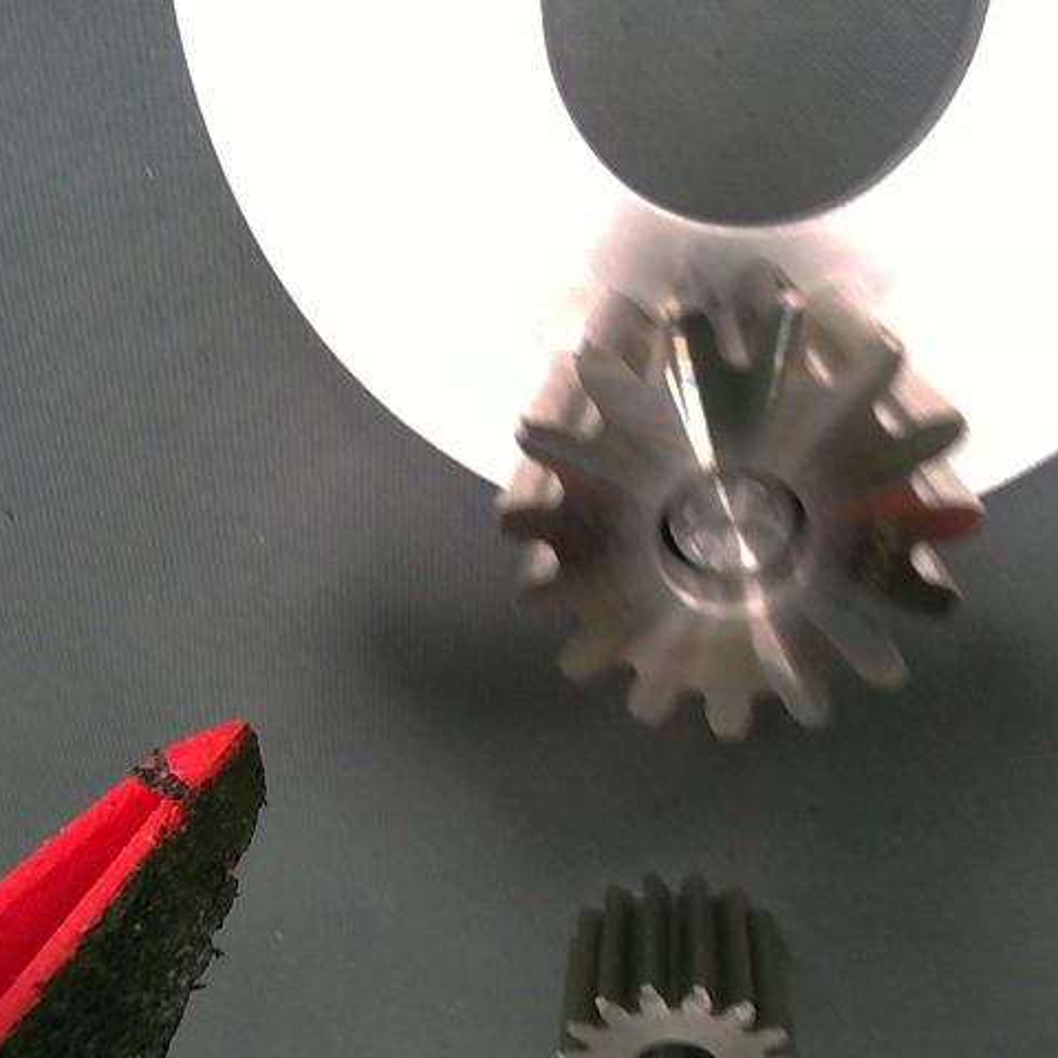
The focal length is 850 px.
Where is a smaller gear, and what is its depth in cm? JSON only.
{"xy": [677, 981], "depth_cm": 15.1}
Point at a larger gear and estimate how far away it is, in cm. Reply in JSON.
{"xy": [737, 543], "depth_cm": 9.6}
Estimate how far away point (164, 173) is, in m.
0.109
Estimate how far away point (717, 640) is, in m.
0.100
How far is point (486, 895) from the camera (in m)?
0.172
